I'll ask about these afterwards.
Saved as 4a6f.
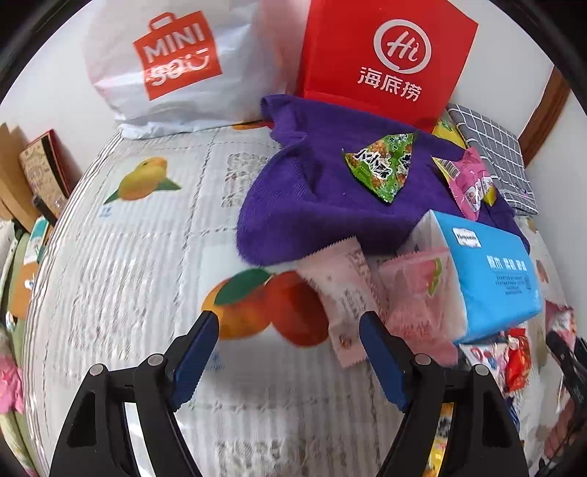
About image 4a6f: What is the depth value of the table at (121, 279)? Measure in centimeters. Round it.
13 cm

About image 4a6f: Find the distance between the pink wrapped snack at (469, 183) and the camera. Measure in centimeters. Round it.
20 cm

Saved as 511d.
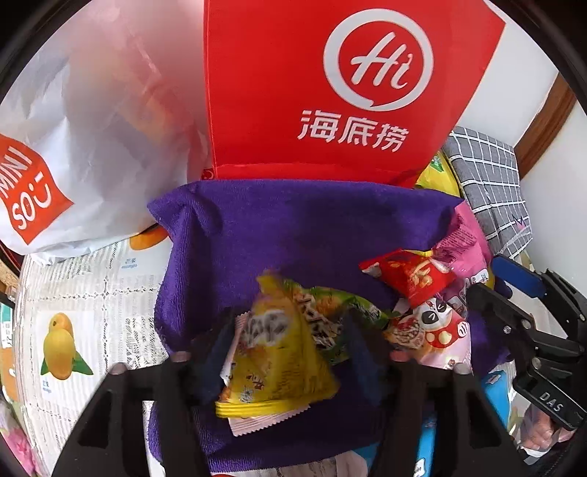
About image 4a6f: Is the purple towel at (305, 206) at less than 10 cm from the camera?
no

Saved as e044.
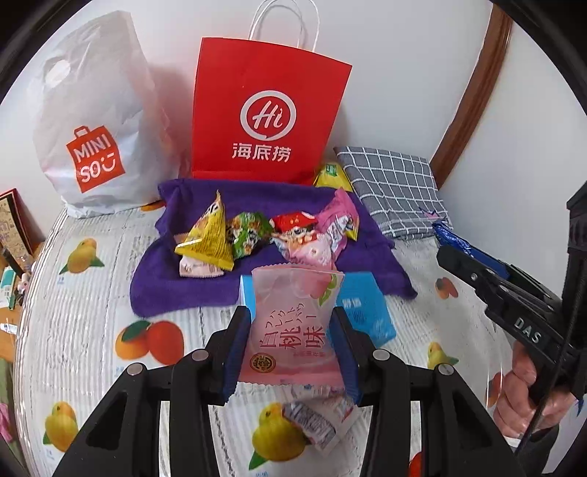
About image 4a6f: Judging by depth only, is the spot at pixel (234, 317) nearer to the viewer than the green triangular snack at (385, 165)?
yes

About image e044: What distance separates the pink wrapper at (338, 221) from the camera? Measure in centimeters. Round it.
31 cm

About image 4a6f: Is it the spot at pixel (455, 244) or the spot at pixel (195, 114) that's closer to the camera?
the spot at pixel (455, 244)

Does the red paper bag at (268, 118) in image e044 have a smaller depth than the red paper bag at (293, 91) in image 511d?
no

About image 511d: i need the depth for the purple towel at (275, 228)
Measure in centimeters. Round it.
19 cm

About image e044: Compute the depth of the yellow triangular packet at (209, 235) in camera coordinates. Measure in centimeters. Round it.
24 cm

